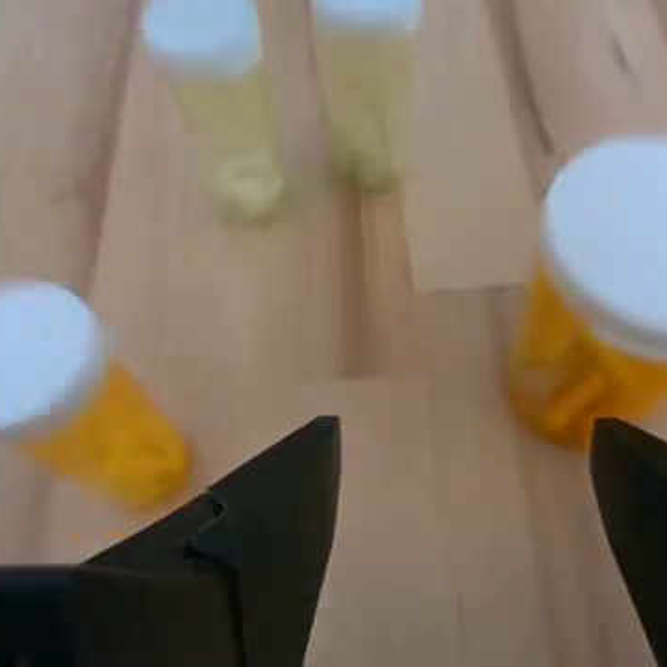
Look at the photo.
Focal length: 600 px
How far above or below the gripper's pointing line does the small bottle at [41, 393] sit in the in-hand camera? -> up by 1.6 cm
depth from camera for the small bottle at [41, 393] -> 9.0 cm
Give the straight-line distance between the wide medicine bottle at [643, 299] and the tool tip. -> 3.8 cm
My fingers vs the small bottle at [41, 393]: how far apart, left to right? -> left by 6.8 cm
